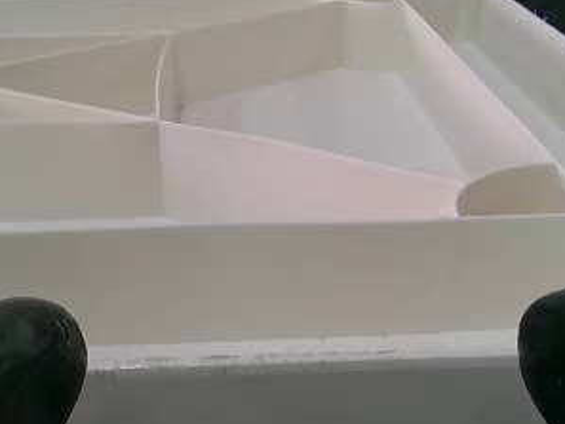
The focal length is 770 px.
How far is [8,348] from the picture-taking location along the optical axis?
7.8 centimetres

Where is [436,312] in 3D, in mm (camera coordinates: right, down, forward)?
(29, 19, 149)

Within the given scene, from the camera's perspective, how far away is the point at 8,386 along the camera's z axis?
0.075m

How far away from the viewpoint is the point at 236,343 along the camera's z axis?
140 millimetres

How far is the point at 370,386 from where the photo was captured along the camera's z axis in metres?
0.130

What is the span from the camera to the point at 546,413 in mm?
96

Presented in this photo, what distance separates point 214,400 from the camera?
131 mm

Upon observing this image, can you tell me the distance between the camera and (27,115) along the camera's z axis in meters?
0.207

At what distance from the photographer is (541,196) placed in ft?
0.574

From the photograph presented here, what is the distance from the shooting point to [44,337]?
87 mm
